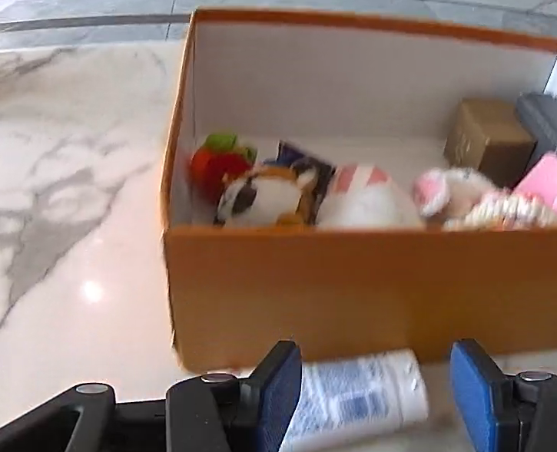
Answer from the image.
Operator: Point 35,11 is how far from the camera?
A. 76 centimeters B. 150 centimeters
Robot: B
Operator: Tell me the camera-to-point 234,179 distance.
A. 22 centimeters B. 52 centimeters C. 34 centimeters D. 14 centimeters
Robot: C
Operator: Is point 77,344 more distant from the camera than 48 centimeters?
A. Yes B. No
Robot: B
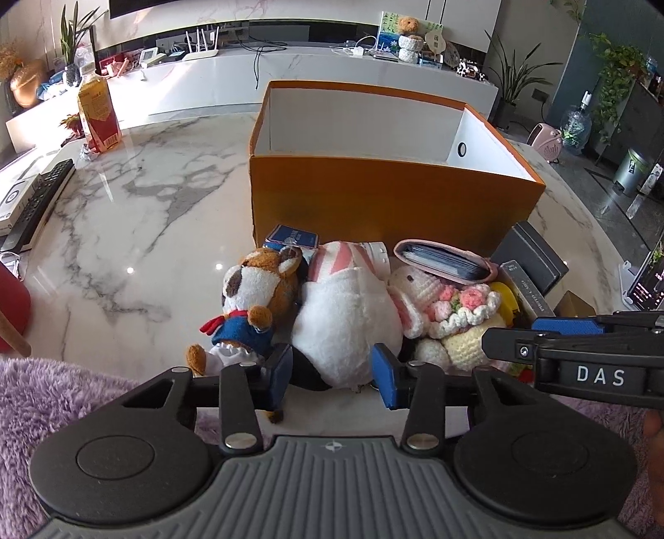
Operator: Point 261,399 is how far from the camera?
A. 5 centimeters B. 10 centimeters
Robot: B
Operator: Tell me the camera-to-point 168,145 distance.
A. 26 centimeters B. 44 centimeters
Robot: B
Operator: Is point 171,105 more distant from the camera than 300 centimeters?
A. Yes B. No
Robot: B
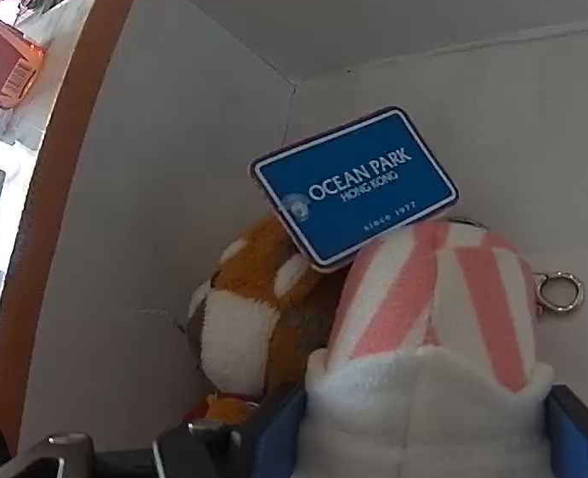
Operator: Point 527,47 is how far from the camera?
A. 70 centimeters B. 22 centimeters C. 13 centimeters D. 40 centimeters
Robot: B
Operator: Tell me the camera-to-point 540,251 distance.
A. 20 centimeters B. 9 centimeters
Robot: A
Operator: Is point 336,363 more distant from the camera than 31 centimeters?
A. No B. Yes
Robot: A
